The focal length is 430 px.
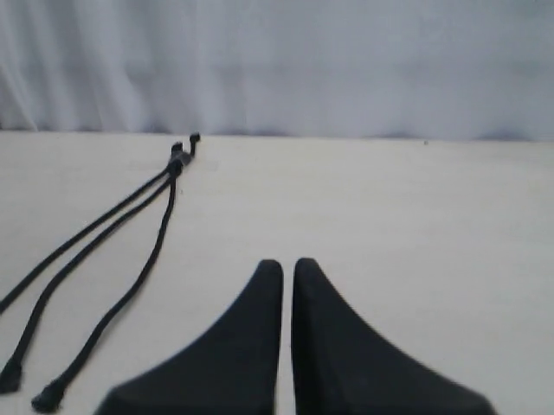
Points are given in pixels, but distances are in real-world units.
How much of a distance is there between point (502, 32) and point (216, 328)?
2.245 feet

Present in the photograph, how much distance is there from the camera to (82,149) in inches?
27.82

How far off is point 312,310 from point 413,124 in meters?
0.670

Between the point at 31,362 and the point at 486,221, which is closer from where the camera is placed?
the point at 31,362

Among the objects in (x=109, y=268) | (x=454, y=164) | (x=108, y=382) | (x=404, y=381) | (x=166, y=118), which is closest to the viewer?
(x=404, y=381)

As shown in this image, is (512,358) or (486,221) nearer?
(512,358)

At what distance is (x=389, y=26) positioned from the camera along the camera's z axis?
2.068 feet

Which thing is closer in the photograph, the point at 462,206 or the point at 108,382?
the point at 108,382

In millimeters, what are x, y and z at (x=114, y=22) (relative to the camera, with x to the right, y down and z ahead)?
(-251, -263, 671)

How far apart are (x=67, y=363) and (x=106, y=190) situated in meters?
0.284

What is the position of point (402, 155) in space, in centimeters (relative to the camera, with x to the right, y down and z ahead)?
(19.7, -5.5, 66.4)

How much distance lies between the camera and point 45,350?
0.354m

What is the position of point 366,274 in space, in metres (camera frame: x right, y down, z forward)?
(0.090, 0.084, 0.425)

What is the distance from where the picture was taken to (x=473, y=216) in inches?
20.17

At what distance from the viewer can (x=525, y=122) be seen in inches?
26.95

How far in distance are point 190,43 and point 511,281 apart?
549mm

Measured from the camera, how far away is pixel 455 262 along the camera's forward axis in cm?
44.0

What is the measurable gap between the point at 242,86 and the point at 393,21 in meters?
0.250

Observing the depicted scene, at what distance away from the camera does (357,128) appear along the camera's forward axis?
720mm

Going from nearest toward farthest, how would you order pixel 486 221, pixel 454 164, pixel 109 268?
pixel 109 268 → pixel 486 221 → pixel 454 164

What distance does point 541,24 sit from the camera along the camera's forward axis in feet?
1.994

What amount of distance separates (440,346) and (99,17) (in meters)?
0.652

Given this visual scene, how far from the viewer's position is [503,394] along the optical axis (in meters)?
0.311
